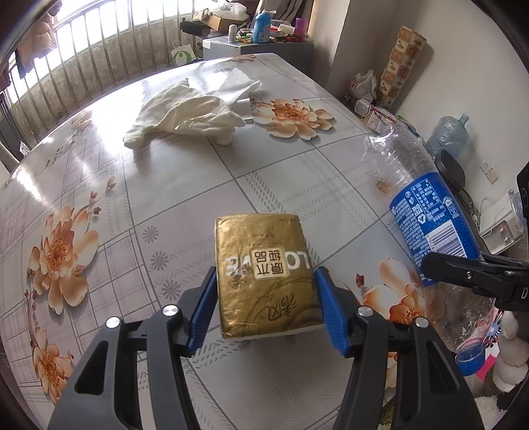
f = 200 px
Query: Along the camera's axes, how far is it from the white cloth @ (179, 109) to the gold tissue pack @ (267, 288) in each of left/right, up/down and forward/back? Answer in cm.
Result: 9.2cm to the right, 15.1cm down, 7.9cm back
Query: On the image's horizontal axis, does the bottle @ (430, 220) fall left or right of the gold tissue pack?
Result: right
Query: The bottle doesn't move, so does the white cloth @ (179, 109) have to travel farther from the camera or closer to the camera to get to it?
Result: closer
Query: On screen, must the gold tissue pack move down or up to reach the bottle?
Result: up
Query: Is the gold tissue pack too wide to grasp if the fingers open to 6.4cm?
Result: no
